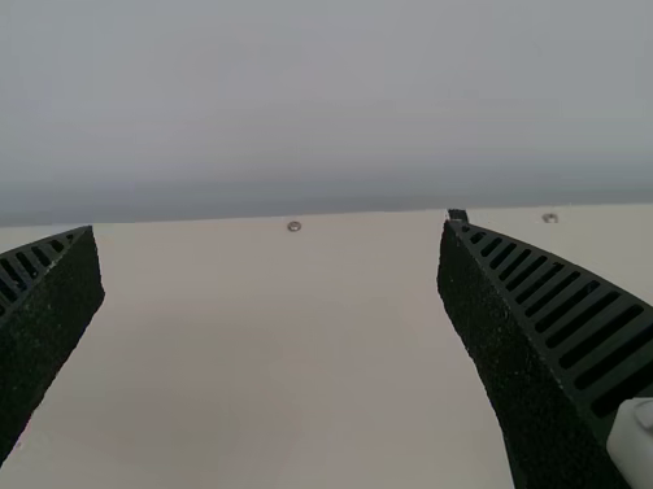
Operator: Which is at less depth: the spot at <379, 186> or the spot at <365, 65>? Reply in plain English.
Robot: The spot at <365, 65> is closest.
Operator: What depth would a depth sensor at the camera report for the spot at <1, 18> in centimeters? Reply in plain English.
Robot: It's about 46.2 centimetres away.
Operator: distance the spot at <355, 5> and the spot at <332, 166>
Answer in centimeters. Reply in plain English.
Robot: I'd say 17.0 centimetres.
Operator: Would you say the spot at <355, 5> or the spot at <122, 236> is farther from the camera? Reply in plain English.
Robot: The spot at <122, 236> lies farther out.
Operator: How much distance separates the camera from the spot at <356, 174> in centimeters? Reply in plain English.
Robot: Approximately 57.1 centimetres.
Operator: In three-dimensional space, how far apart are the spot at <122, 236> and the spot at <1, 18> in centimeters? Reply in plain English.
Robot: Somewhere around 23.7 centimetres.
Operator: please estimate depth for the spot at <332, 166>
Answer in centimeters. Reply in plain English.
Robot: Estimated at 56.6 centimetres.
Operator: Calculate the distance from the spot at <356, 174> to the spot at <379, 186>. Answer in centimeters. Reply in plain English.
Robot: The distance is about 3.1 centimetres.
